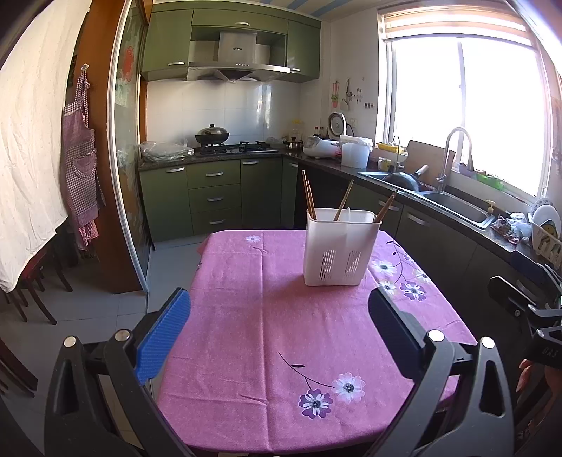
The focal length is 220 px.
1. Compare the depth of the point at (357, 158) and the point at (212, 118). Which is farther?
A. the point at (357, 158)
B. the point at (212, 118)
B
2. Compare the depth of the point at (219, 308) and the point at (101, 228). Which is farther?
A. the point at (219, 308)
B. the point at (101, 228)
B
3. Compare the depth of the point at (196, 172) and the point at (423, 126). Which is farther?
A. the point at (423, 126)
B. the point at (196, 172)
B
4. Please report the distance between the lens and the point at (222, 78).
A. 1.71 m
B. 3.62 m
A
